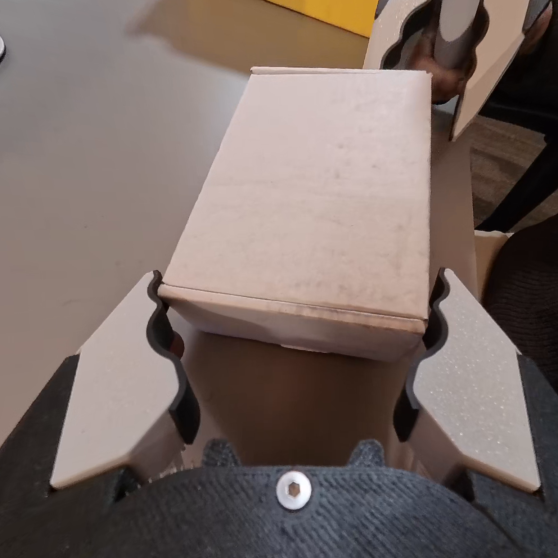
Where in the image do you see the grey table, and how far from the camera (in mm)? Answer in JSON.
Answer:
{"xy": [65, 209], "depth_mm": 186}

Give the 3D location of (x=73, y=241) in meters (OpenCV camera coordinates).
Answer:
(-0.117, -0.021, 0.178)

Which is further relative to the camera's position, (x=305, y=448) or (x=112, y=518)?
(x=305, y=448)

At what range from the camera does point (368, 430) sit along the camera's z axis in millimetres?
151

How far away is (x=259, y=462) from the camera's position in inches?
5.44

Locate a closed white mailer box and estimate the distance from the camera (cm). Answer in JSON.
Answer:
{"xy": [308, 190], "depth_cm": 13.2}

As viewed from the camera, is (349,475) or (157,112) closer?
(349,475)

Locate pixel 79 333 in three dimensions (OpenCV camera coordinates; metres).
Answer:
(-0.101, 0.029, 0.155)

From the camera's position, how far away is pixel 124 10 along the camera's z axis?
0.937ft

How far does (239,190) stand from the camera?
137 millimetres

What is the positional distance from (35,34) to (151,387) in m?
0.322

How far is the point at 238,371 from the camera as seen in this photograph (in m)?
0.157

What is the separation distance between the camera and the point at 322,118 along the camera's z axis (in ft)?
0.510

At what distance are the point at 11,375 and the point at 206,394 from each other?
0.089 meters

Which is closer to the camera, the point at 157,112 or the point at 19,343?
the point at 19,343

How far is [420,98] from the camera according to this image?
15.4cm

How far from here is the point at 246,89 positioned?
0.176m

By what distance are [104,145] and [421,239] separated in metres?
0.215

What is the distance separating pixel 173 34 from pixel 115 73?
3.05 inches
